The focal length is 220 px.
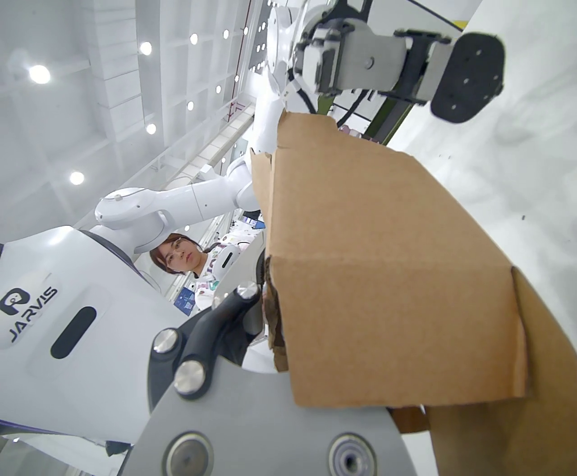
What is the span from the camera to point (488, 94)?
0.135 metres

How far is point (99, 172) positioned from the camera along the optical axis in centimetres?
367.0

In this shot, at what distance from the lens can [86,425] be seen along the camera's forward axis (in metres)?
0.246

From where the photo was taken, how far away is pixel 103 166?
3708mm

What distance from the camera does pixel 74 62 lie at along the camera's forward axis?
2791 millimetres

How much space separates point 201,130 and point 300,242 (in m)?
6.053

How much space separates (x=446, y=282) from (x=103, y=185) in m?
5.140

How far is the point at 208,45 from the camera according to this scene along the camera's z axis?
14.517ft

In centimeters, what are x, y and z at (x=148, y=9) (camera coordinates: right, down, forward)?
(-227.1, -351.8, 319.3)

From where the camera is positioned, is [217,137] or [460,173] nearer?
[460,173]

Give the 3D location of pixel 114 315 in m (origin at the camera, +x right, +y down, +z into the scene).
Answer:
(-0.255, 0.137, 0.299)

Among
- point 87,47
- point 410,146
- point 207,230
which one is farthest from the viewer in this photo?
point 207,230

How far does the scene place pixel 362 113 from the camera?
134.3cm

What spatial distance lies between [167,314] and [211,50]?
5.951 m

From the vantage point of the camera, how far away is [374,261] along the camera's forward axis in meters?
0.063

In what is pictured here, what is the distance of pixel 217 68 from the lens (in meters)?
4.874

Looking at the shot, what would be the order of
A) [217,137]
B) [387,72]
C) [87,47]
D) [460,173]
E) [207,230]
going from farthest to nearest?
[217,137], [207,230], [87,47], [460,173], [387,72]

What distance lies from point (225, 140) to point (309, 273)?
5.968m

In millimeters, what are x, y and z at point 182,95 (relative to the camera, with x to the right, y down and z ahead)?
(-2236, -2742, 4472)

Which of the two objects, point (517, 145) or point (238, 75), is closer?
point (517, 145)

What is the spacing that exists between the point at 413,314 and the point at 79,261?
1.389ft

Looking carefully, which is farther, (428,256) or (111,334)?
(111,334)

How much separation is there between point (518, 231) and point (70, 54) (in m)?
4.823
